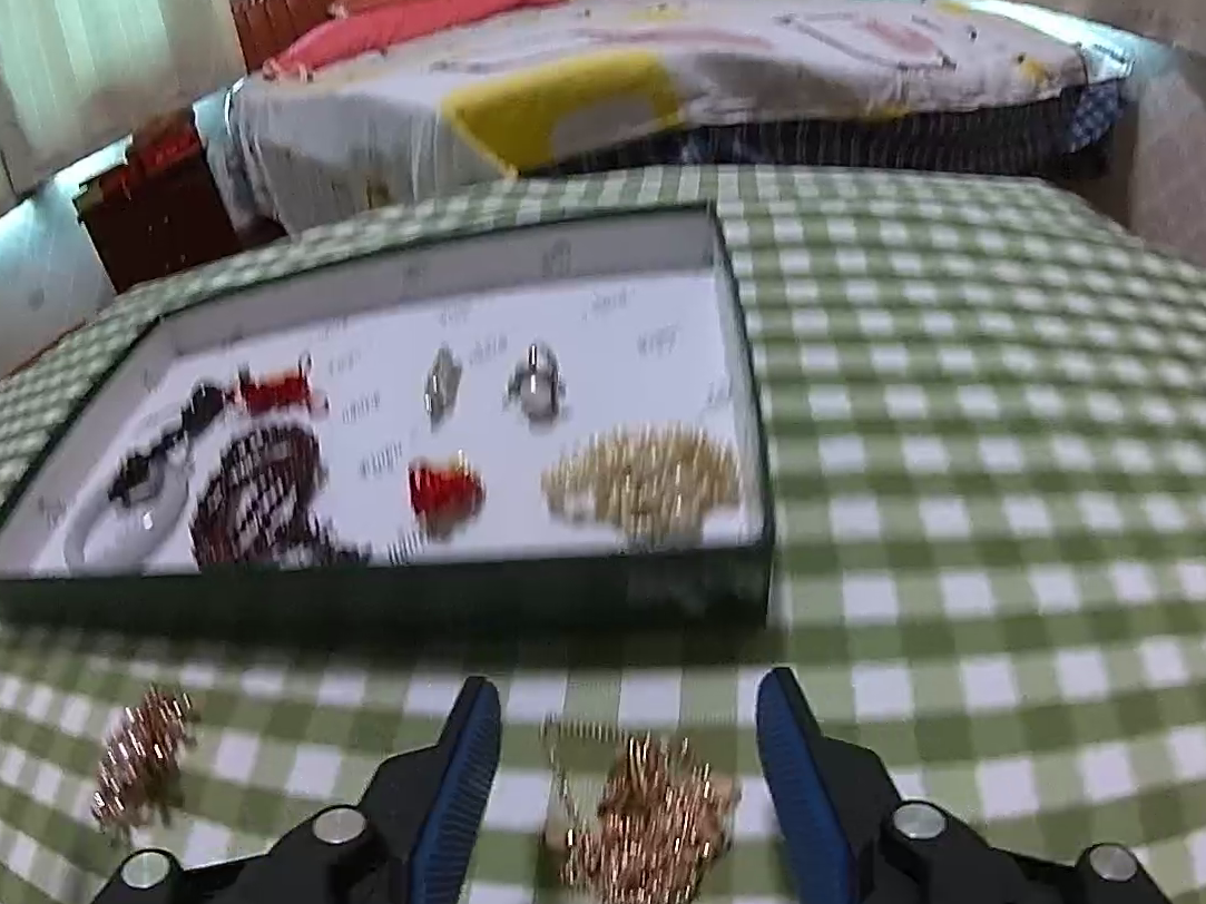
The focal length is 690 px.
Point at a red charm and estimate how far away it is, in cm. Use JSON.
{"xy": [445, 491], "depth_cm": 20.8}
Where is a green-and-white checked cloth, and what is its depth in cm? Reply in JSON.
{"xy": [1126, 561], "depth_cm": 16.8}
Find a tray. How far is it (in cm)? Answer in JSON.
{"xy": [631, 301], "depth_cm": 29.6}
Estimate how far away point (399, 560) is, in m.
0.156
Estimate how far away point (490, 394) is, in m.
0.260
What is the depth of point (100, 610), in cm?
19.0
